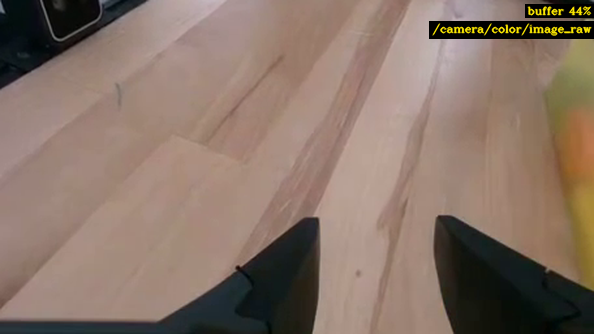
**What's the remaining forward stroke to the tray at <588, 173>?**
approx. 15.8 cm

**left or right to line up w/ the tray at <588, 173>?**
right

